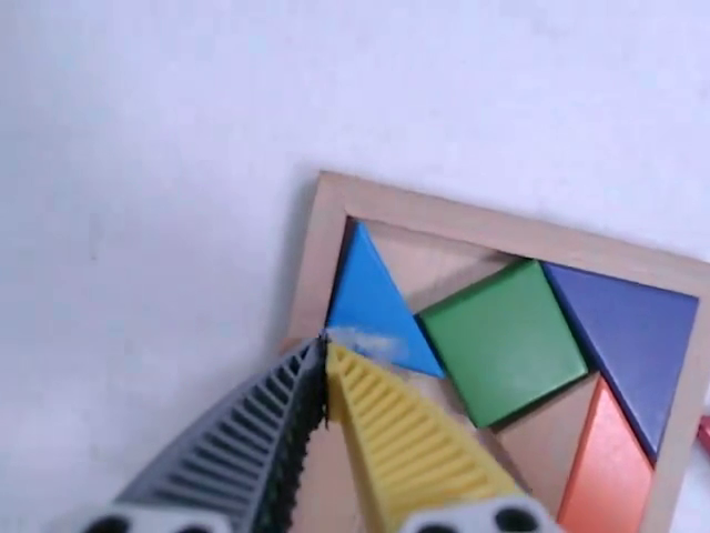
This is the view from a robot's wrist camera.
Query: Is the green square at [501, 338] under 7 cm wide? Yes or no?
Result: Yes
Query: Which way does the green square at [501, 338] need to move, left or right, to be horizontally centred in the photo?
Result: Left
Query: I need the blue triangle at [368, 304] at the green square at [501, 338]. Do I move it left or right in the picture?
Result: Right
